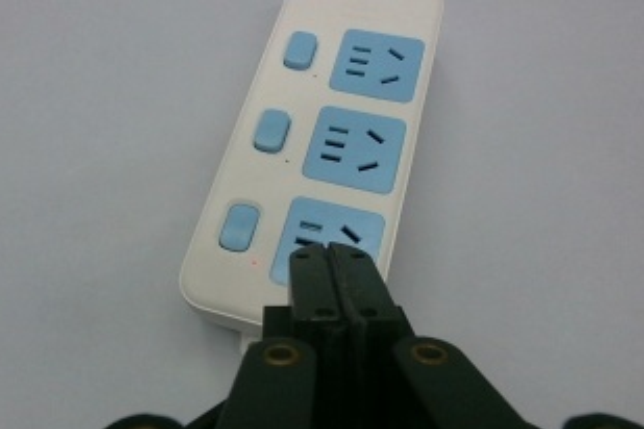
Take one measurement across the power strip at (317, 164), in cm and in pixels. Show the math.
True span ~ 6.9 cm
Endpoints: (228, 145), (405, 184)
Apparent span = sqrt((405 - 228)**2 + (184 - 145)**2) = 181 px
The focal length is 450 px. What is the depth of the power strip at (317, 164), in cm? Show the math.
Distance = focal length * true span / apparent span = 450 * 6.9 / 181 = 17.2 cm
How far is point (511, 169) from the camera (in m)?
0.20
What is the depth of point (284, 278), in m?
0.15
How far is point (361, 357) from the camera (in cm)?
8.0
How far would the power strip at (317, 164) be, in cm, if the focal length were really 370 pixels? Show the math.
Distance = focal length * true span / apparent span = 370 * 6.9 / 181 = 14.1 cm
